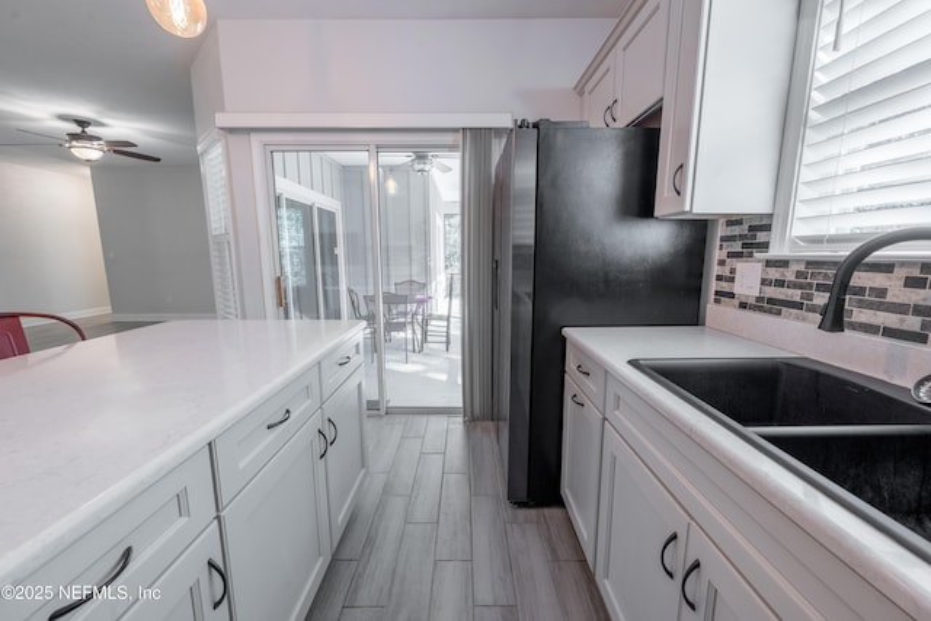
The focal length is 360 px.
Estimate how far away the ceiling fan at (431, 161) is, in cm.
284.3
